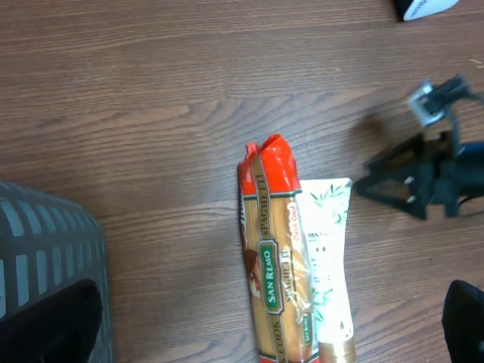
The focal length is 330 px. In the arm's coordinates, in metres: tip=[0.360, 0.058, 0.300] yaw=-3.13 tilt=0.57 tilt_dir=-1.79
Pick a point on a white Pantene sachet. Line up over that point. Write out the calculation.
White Pantene sachet: at (325, 193)
Going straight down, the gripper lands at: (229, 233)
Gap right in the picture: about 0.111 m
Gap up in the picture: about 0.050 m
Picture right, in the arm's axes = (cos(yaw), sin(yaw)) = (cos(-3.13), sin(-3.13)) = (-1.000, -0.012)
Picture up, in the arm's axes = (-sin(yaw), cos(yaw)) = (0.012, -1.000)
Move = gap right * picture right + gap up * picture up = 0.111 * (-1.000, -0.012) + 0.050 * (0.012, -1.000) = (-0.110, -0.051) m
Target = tip + move = (0.360, 0.058) + (-0.110, -0.051) = (0.250, 0.007) m
Length of the move = sqrt((-0.110)^2 + (-0.051)^2) = 0.121 m
Lined up already (within 0.02 m)? 0.121 >= 0.02, so no
